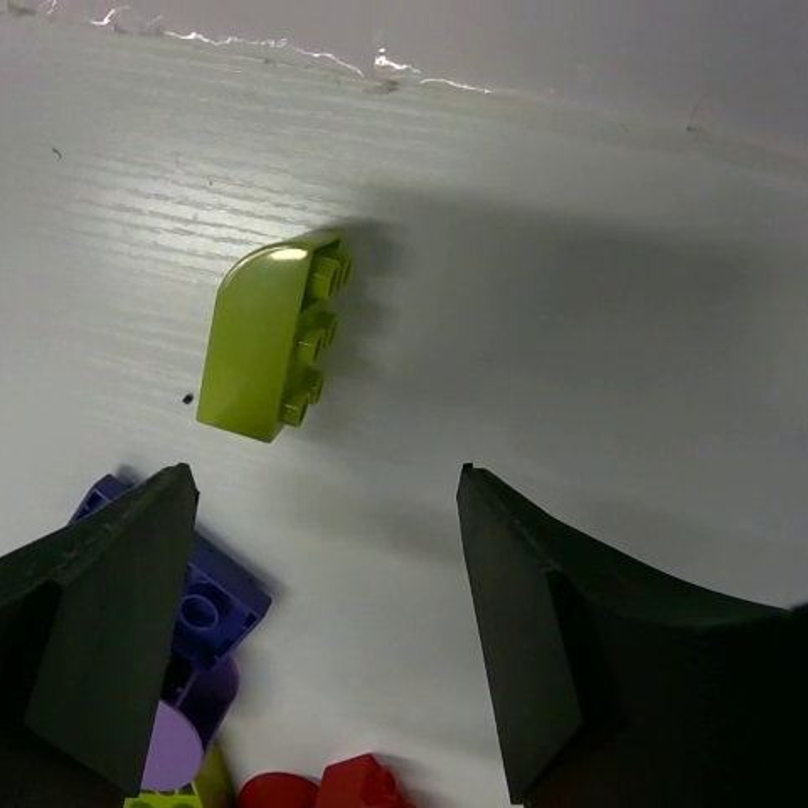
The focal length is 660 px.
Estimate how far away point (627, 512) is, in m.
0.175
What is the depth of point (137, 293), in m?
0.183
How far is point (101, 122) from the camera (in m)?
0.169
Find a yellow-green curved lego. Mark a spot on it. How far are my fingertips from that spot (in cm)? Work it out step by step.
Where the fingertips would meet: pixel (324, 486), depth ≈ 14.9 cm
Yellow-green curved lego: pixel (273, 337), depth ≈ 14.7 cm
Ahead = object depth - fingertip depth = 14.7 - 14.9 = -0.2 cm
Right of the fingertips ≈ -1.1 cm
Down from the fingertips ≈ -3.3 cm
Total distance = sqrt(ahead^2 + right^2 + down^2) = sqrt((-0.2)^2 + (-1.1)^2 + (-3.3)^2) = 3.5 cm
